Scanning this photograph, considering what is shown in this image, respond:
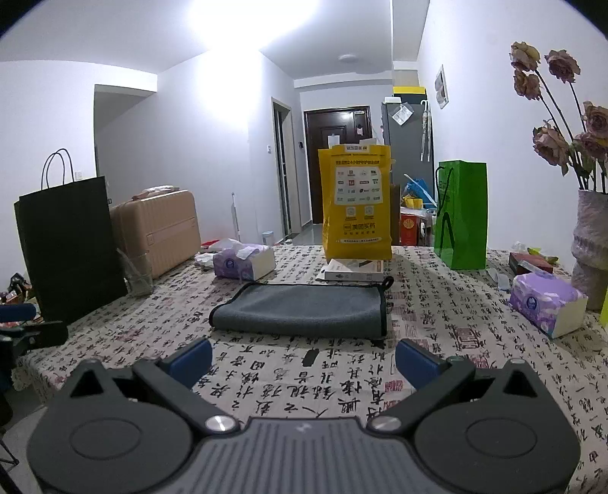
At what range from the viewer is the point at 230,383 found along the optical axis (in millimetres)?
337

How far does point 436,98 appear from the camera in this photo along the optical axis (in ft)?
6.63

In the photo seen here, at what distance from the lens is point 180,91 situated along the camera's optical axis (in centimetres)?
275.3

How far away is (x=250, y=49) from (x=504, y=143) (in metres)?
3.15

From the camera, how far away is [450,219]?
640 millimetres

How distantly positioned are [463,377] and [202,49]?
12.644 ft

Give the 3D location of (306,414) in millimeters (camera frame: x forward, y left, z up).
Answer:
(282, -1, -153)

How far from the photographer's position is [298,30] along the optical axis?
7.741ft

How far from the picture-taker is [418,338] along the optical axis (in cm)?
39.5

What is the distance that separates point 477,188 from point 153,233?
0.85 m

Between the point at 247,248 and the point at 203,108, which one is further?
the point at 203,108

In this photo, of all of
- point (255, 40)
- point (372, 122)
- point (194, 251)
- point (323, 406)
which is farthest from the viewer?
point (372, 122)

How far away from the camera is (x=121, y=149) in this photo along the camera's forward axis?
3200mm

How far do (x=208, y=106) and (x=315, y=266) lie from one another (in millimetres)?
3036

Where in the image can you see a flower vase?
(590, 250)

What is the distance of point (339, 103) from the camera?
168.76 inches

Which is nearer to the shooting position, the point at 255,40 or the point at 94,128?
the point at 255,40

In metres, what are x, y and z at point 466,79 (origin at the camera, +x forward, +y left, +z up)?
(1.224, -0.992, 1.206)
